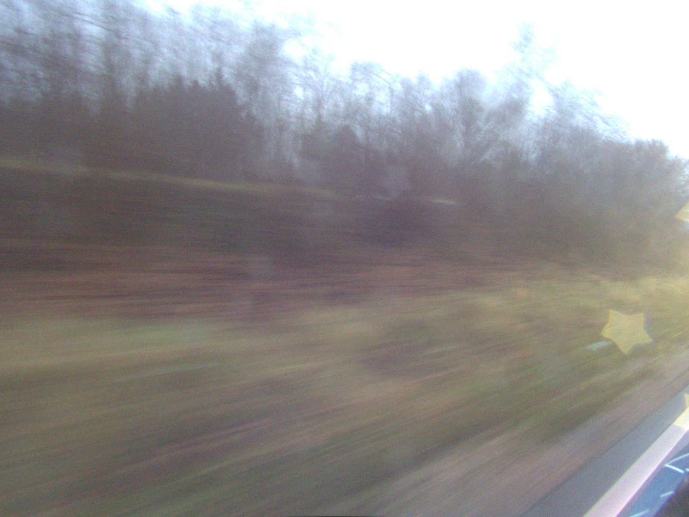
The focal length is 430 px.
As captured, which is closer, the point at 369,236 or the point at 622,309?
the point at 369,236

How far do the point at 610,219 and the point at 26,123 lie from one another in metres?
19.7

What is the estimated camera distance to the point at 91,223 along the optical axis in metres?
5.07

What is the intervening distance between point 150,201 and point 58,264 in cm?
154

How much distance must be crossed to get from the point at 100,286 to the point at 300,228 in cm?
348

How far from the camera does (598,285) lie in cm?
1327

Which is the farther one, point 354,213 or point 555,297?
point 555,297

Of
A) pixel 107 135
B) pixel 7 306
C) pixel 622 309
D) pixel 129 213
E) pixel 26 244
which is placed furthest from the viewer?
pixel 622 309

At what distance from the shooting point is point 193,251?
5.94 m

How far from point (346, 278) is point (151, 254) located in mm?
3023

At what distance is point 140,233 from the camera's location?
18.7 ft

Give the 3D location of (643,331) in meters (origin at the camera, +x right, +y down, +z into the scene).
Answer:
(6.04, 1.43, 8.80)

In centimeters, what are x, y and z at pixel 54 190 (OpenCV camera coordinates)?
(-328, -74, 476)

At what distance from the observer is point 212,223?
6.74 metres

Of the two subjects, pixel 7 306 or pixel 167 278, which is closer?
pixel 7 306

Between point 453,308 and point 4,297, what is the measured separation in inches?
245

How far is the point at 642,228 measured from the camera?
23050mm

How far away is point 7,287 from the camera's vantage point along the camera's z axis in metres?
4.15

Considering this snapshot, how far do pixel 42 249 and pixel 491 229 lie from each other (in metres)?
11.0

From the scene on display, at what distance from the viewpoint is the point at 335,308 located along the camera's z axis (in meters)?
5.95

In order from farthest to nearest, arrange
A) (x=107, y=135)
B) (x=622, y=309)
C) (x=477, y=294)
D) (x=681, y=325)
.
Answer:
(x=622, y=309), (x=681, y=325), (x=477, y=294), (x=107, y=135)

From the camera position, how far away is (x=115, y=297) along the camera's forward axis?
4.68m

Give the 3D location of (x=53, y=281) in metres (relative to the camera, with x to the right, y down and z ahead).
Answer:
(-3.08, 0.24, 4.46)
